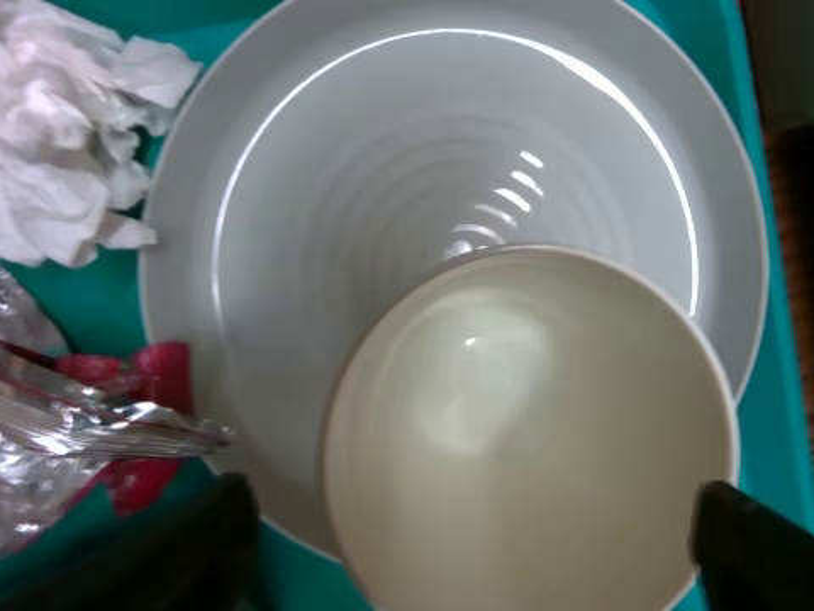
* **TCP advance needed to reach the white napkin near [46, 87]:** 82 millimeters
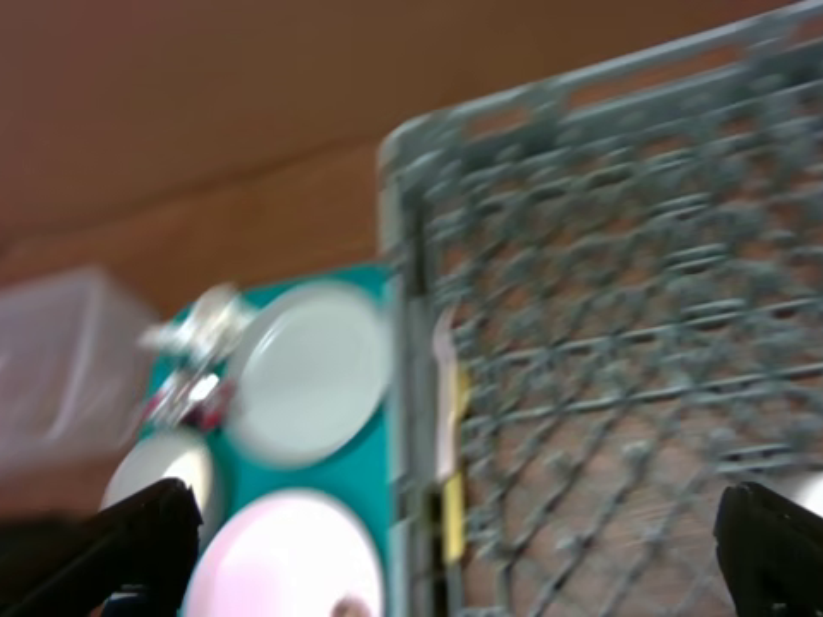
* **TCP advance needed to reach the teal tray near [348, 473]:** 323 millimeters
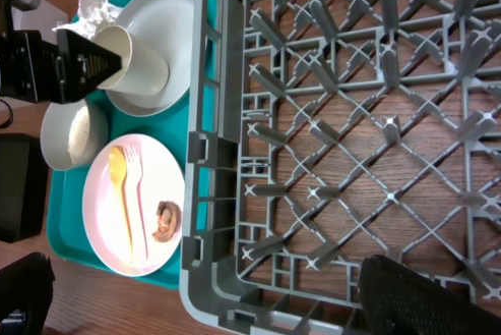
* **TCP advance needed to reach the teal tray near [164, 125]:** 351 millimeters
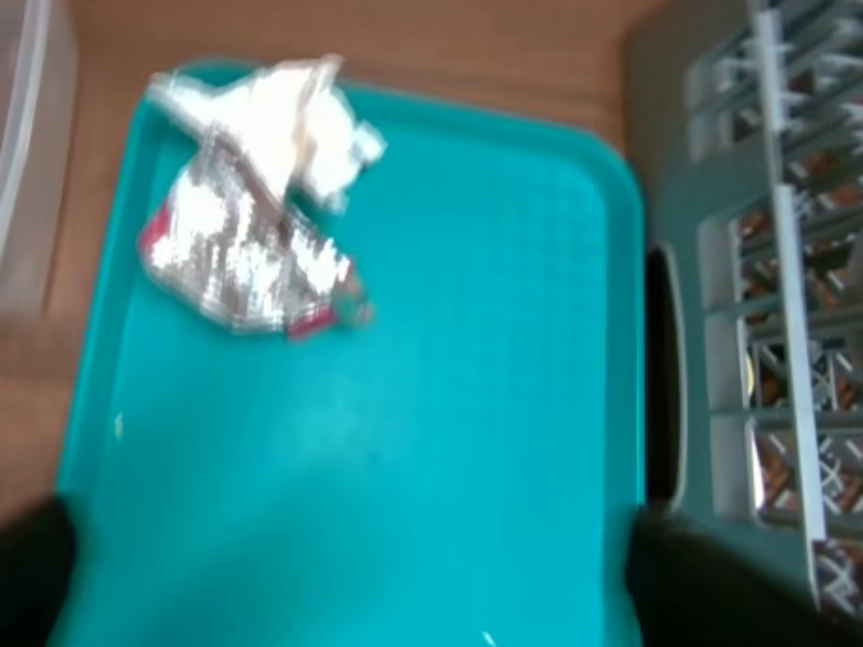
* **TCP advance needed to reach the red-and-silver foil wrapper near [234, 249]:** 206 millimeters
